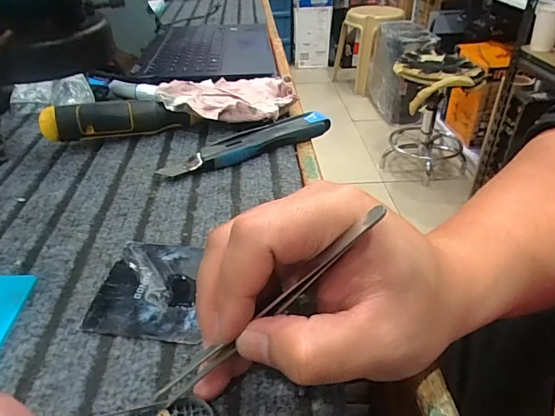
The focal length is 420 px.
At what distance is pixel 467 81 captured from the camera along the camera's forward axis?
160.0 centimetres

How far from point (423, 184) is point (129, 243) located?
66.37 inches

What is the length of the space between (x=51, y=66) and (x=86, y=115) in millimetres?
168

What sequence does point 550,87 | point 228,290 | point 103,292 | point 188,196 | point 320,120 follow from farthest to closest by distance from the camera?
point 550,87, point 320,120, point 188,196, point 103,292, point 228,290

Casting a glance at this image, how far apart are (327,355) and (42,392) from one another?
15.1 cm

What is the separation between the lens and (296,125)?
0.438 metres

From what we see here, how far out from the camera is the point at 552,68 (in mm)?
1169

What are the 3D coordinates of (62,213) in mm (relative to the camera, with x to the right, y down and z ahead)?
(-173, 4, 333)

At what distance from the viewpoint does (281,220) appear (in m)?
0.166

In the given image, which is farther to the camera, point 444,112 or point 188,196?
point 444,112

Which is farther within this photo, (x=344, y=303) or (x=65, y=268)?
(x=65, y=268)

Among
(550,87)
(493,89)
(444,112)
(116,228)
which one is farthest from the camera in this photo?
(444,112)

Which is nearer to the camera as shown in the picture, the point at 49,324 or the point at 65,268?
the point at 49,324

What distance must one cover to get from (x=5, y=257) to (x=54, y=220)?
4.8 cm

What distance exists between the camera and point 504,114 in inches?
56.27

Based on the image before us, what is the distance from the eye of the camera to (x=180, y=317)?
24.8cm

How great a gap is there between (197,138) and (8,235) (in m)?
0.199

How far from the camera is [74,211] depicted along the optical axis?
0.335m

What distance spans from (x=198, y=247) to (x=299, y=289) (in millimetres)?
140

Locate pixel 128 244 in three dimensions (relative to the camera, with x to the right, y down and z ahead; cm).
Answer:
(-10.7, 2.6, 30.0)

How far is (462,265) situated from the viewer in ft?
0.725

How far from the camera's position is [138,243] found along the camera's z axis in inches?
11.87

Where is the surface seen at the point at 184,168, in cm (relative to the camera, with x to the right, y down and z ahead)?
(-8.3, -3.6, 37.3)
